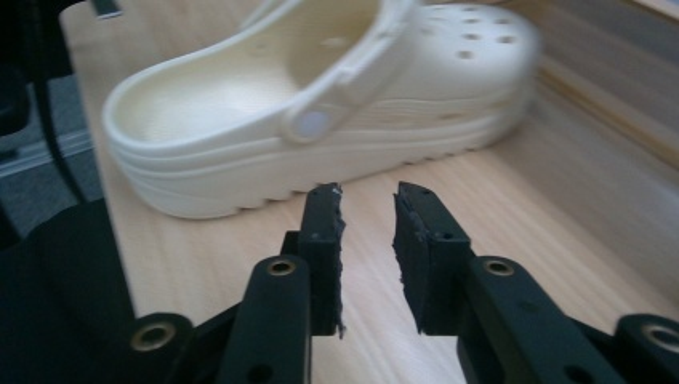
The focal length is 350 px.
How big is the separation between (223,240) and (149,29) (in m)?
0.238

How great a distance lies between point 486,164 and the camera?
230mm

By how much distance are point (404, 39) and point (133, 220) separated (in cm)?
17.2

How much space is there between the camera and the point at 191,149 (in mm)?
156

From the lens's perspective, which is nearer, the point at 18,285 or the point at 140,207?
the point at 140,207

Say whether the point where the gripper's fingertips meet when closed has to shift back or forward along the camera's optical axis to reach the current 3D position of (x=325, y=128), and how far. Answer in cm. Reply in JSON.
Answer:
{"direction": "forward", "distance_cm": 5.7}

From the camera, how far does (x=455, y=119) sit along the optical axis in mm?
204

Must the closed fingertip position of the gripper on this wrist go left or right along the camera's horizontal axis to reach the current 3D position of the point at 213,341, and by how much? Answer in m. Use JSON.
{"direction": "left", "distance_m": 0.032}

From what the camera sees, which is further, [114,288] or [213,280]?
[114,288]

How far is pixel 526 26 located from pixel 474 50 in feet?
0.164

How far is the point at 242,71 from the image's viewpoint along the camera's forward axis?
20.9cm

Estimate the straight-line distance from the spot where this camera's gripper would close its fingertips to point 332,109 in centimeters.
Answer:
6.9

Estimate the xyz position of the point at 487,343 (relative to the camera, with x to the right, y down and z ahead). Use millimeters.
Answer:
(28, 29, 66)

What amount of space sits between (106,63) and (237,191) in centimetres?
19.7

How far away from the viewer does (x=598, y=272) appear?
0.185 meters

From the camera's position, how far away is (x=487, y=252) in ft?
0.624

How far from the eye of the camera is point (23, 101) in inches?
12.53

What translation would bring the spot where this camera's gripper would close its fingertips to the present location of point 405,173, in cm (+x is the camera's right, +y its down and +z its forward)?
(3.4, -1.8, 11.0)

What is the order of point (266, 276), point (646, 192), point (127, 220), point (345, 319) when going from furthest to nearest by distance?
1. point (646, 192)
2. point (127, 220)
3. point (345, 319)
4. point (266, 276)

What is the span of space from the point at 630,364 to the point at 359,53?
0.134 meters

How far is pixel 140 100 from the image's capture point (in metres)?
0.187

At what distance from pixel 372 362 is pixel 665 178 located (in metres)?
0.230

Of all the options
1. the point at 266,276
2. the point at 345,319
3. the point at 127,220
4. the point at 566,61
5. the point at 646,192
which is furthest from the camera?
the point at 566,61

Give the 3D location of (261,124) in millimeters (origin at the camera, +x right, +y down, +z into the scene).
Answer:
(-35, -31, 158)

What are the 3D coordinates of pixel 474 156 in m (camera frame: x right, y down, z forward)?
(0.092, -0.024, 0.234)

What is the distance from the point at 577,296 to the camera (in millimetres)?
176
